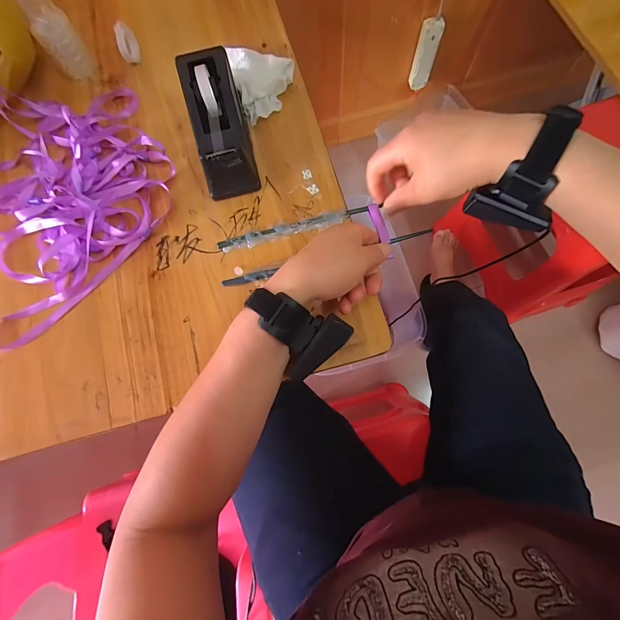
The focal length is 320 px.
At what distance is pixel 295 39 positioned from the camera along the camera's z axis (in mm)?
852

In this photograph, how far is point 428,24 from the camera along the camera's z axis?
89.7 centimetres

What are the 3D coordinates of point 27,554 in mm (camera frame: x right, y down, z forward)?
(-518, 449, 593)

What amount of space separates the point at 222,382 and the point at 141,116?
383 millimetres

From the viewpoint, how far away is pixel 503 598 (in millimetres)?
197

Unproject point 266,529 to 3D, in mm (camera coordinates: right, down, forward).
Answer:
(-56, 284, 418)

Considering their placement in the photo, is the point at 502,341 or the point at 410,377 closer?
the point at 502,341

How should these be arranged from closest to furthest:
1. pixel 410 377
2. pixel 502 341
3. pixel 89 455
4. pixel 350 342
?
pixel 350 342 → pixel 502 341 → pixel 410 377 → pixel 89 455

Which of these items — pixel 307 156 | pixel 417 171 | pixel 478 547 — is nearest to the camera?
pixel 478 547

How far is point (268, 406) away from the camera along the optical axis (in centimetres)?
30.9

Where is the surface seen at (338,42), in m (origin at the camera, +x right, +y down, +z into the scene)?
(0.077, -0.737, 0.889)

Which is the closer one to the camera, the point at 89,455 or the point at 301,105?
the point at 301,105

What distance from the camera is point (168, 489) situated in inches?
9.81

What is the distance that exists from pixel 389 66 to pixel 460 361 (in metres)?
0.964

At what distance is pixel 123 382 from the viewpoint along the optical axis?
1.102 ft

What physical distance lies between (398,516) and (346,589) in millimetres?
146

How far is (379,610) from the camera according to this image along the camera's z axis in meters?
0.224

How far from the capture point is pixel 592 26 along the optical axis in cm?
84.1

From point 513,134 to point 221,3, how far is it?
0.489m

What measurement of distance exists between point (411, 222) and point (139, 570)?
3.788 ft

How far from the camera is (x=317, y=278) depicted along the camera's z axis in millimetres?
273

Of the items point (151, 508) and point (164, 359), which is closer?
point (151, 508)

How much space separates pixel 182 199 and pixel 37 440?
0.297 metres
